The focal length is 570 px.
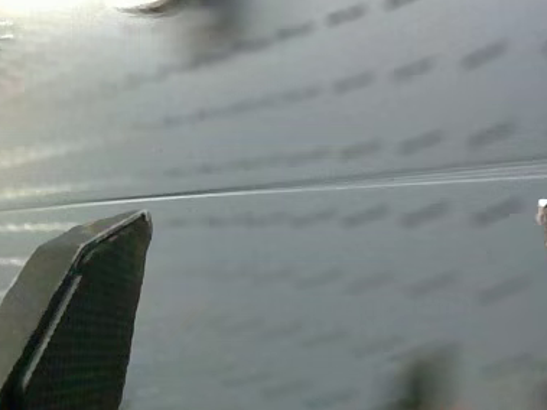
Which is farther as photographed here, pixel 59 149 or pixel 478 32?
pixel 59 149

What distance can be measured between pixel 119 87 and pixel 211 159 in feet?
0.301

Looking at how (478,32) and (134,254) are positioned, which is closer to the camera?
(134,254)

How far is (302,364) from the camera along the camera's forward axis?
282 mm

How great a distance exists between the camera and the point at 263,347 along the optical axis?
0.981 ft

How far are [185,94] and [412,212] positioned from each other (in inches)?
5.73

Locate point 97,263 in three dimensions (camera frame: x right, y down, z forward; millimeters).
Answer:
(-24, 8, 78)

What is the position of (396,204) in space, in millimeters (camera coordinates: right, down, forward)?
(50, 0, 233)

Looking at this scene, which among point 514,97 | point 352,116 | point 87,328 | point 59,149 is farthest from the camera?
point 59,149

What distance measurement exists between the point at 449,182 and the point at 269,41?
0.353 ft

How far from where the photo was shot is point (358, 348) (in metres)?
0.257

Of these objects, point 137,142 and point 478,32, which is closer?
point 478,32

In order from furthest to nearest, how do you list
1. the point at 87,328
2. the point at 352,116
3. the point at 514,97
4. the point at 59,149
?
the point at 59,149 → the point at 352,116 → the point at 514,97 → the point at 87,328

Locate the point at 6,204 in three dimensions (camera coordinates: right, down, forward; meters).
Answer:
(-0.234, -0.001, 0.506)

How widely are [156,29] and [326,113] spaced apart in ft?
0.405

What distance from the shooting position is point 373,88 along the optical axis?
231 mm

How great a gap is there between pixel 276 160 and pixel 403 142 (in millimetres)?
69

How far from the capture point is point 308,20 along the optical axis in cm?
24.7

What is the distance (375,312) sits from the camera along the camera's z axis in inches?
9.75

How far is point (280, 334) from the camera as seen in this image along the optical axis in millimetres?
289

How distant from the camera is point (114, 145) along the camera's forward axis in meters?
0.367

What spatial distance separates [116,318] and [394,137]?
167 mm

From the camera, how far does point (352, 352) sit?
0.259 meters
